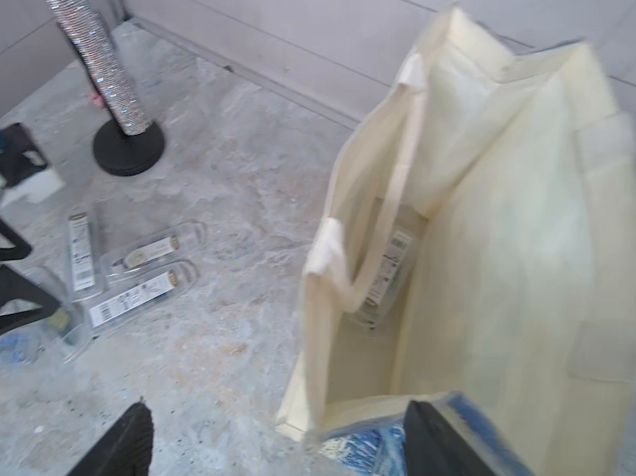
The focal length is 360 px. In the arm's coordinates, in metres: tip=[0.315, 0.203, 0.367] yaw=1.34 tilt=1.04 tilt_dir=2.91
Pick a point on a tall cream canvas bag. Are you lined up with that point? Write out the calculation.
Tall cream canvas bag: pixel (504, 207)
Going straight down, the gripper lands at: (278, 450)
Gap right in the picture ≈ 0.212 m
Gap up in the picture ≈ 0.181 m
Picture right, in the arm's axes = (cos(yaw), sin(yaw)) = (cos(1.34), sin(1.34)) = (0.229, 0.973)
Picture up, in the arm's axes = (-sin(yaw), cos(yaw)) = (-0.973, 0.229)
Move = gap right * picture right + gap up * picture up = 0.212 * (0.229, 0.973) + 0.181 * (-0.973, 0.229) = (-0.128, 0.248) m
Goal = tip + move = (0.315, 0.203) + (-0.128, 0.248) = (0.187, 0.451) m
Length of the move = sqrt((-0.128)^2 + 0.248^2) = 0.279 m
Lined up (within 0.02 m)? 0.279 >= 0.02, so no
